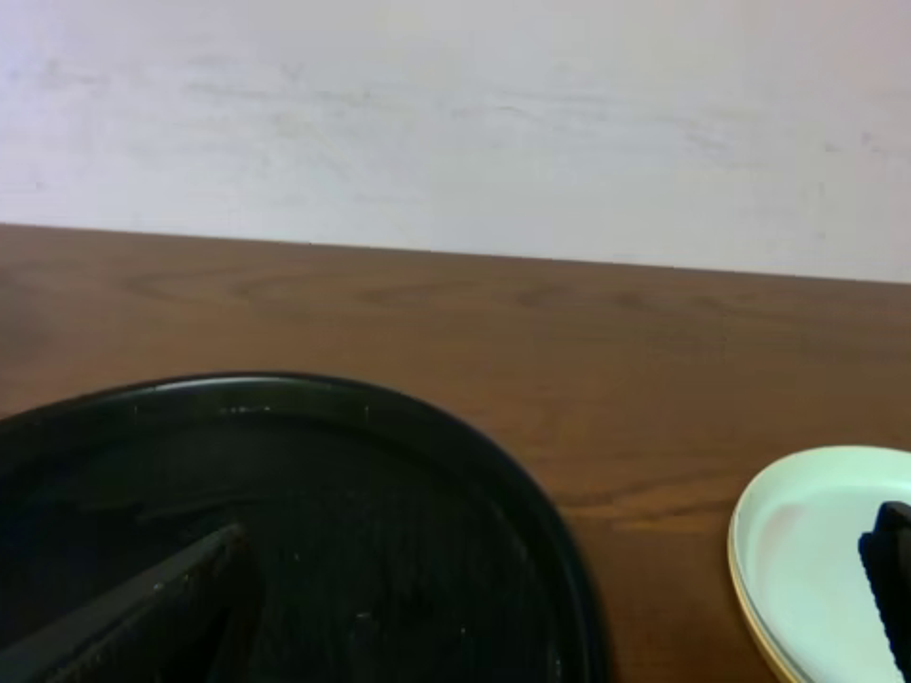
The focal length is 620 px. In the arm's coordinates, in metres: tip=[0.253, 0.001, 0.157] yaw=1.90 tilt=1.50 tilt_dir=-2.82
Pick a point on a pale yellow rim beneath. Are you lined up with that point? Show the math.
Pale yellow rim beneath: pixel (752, 625)
Where the gripper would land if lowered straight down: below the image
Offset right in the image ≈ 0.100 m
Offset up in the image ≈ 0.106 m
Image right, in the arm's axes = (cos(yaw), sin(yaw)) = (cos(1.90), sin(1.90)) = (-0.323, 0.946)
Image up, in the arm's axes = (-sin(yaw), cos(yaw)) = (-0.946, -0.323)
Move = offset right × image right + offset up × image up = 0.100 × (-0.323, 0.946) + 0.106 × (-0.946, -0.323) = (-0.133, 0.060) m
Target = tip + move = (0.253, 0.001) + (-0.133, 0.060) = (0.120, 0.061) m
Distance to move = √((-0.133)² + 0.060²) = 0.146 m
Lined up (within 0.02 m)? 0.146 ≥ 0.02, so no
